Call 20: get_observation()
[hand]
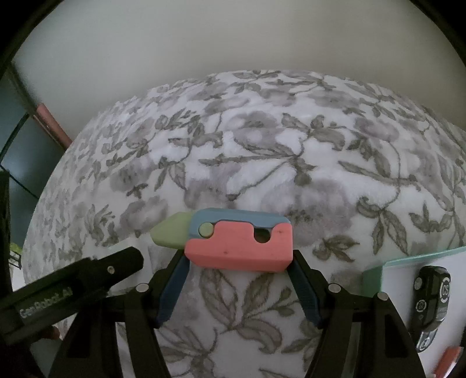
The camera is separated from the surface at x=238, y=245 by 11.0 centimetres.
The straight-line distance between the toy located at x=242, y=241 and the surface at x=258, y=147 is 10.2 centimetres.
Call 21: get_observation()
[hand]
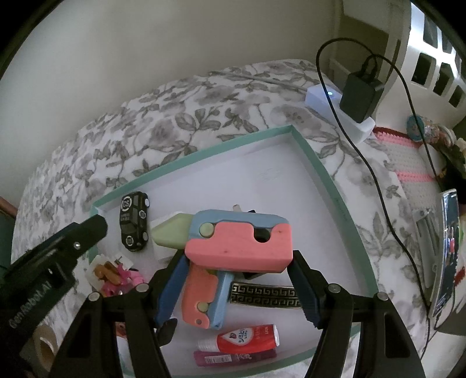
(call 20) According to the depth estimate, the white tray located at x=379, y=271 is 7.5 centimetres from the camera.
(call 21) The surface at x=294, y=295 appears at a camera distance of 13.5 centimetres.
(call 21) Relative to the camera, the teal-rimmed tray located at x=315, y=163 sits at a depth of 17.6 centimetres.
